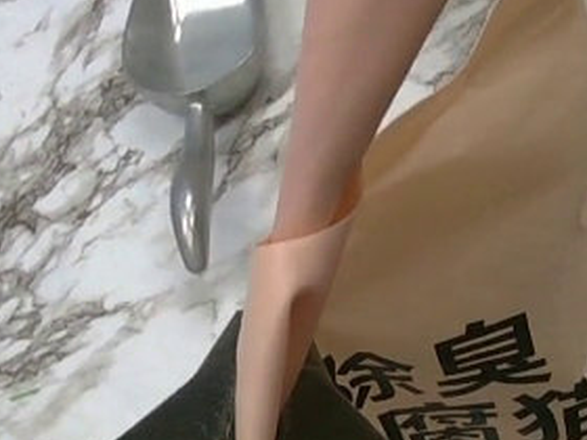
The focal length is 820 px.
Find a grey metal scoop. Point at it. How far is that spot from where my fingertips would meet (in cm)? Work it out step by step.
Where the fingertips would meet: at (272, 331), depth ≈ 14.9 cm
Grey metal scoop: at (198, 9), depth ≈ 45.8 cm
Ahead = object depth - fingertip depth = 45.8 - 14.9 = 30.9 cm
Right of the fingertips ≈ -5.5 cm
Down from the fingertips ≈ -14.1 cm
Distance = sqrt(ahead^2 + right^2 + down^2) = sqrt(30.9^2 + (-5.5)^2 + (-14.1)^2) = 34.4 cm
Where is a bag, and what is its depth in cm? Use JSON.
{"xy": [514, 300], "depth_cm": 14.7}
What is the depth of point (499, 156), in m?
0.128
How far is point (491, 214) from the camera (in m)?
0.135
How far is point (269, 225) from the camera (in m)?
0.421
